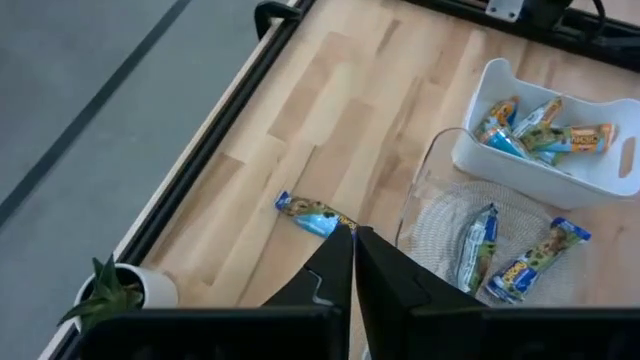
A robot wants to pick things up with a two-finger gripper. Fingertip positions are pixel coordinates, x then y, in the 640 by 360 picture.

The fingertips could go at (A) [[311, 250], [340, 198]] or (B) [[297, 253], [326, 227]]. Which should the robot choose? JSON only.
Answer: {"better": "A", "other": "finger_hits_object"}

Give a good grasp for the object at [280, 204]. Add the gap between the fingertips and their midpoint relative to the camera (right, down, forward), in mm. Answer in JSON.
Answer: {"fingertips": [[300, 235], [321, 197]], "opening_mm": 57, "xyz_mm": [-15, 42, 422]}

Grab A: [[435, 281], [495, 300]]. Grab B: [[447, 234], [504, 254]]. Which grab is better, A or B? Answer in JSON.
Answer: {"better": "B", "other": "off_balance"}

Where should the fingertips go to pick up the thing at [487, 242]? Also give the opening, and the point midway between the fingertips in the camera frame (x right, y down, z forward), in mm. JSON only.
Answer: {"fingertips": [[452, 236], [497, 255]], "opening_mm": 56, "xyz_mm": [187, 77, 394]}

